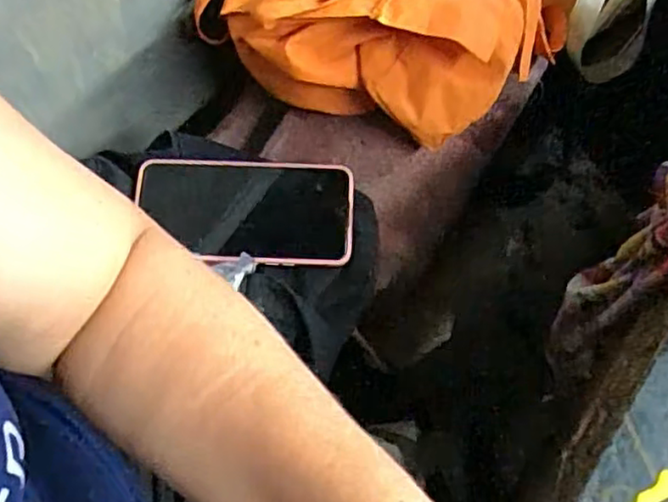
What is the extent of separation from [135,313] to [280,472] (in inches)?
3.59

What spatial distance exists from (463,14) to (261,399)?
34.2 centimetres

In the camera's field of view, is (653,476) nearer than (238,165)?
Yes

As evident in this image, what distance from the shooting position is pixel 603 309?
0.458 meters

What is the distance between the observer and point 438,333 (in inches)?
23.30

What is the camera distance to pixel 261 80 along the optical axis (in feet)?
1.873

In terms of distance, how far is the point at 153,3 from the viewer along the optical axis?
0.602 meters

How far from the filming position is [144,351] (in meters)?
0.269

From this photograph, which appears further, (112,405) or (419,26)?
(419,26)

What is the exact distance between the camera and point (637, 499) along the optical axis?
288 millimetres

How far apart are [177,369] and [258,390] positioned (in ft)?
0.112

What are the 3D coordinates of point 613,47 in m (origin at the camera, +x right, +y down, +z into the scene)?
(0.296, -0.215, 0.704)

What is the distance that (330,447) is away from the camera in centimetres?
23.3

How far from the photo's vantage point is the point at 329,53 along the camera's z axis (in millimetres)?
513

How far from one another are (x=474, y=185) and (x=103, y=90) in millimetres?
370

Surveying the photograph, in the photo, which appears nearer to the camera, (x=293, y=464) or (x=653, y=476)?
(x=293, y=464)

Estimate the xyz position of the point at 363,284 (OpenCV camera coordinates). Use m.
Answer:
(0.023, 0.026, 0.530)

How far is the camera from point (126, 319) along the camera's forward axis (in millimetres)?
278

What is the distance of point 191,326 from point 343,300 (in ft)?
0.857

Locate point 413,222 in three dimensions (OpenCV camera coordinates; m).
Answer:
(0.068, -0.025, 0.573)

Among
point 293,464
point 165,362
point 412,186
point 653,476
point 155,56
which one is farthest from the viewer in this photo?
point 155,56

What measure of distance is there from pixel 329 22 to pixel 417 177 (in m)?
0.158

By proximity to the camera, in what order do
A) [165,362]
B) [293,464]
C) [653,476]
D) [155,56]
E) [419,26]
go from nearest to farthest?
1. [293,464]
2. [165,362]
3. [653,476]
4. [419,26]
5. [155,56]
